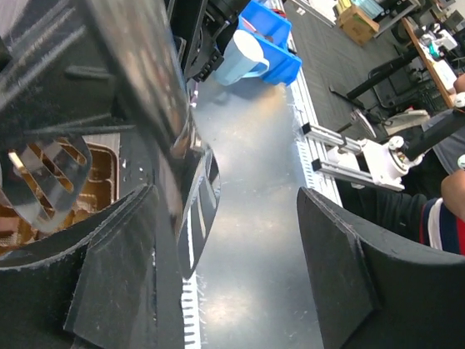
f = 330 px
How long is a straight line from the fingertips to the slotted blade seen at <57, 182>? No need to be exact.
0.07 meters.
